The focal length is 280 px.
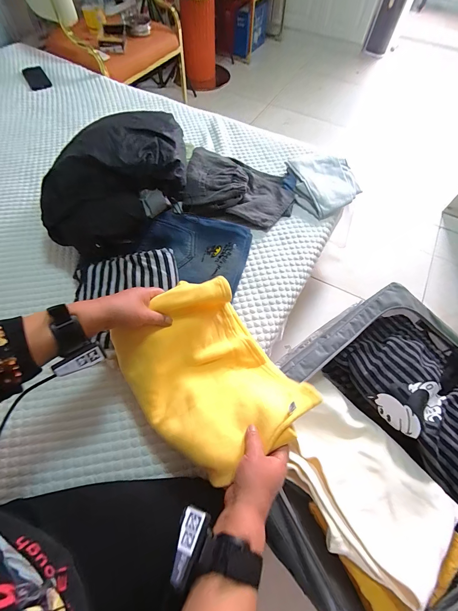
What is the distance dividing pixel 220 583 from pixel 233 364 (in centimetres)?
31.6

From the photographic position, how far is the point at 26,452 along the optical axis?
1.661 ft

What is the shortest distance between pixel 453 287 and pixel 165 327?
4.251 ft

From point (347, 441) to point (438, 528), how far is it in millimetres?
181

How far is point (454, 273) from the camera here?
1232 millimetres

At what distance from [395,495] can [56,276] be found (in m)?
1.15

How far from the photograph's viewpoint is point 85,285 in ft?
1.93

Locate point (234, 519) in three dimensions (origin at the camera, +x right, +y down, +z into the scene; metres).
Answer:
(0.007, 0.253, 0.326)

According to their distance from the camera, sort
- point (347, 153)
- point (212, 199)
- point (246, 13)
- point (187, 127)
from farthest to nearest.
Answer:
1. point (246, 13)
2. point (347, 153)
3. point (187, 127)
4. point (212, 199)

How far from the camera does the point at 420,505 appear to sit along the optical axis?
49.3cm

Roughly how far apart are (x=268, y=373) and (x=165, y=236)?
40.0 cm

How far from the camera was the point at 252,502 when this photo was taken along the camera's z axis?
33.3cm

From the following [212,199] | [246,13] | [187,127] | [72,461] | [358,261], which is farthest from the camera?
[246,13]

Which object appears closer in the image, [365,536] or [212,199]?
[365,536]

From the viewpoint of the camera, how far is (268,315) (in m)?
0.65

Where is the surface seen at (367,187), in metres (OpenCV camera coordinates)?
(0.692, -0.592, 1.380)

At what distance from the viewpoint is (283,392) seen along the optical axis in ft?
1.54

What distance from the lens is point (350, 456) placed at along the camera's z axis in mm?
551

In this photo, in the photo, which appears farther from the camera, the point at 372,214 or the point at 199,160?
the point at 372,214

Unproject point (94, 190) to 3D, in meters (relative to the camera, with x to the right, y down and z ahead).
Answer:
(-0.293, -0.252, 0.601)

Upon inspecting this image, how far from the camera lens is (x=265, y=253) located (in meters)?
0.73

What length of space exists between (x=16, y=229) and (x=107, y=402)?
2.221 feet

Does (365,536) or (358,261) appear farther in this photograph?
(358,261)
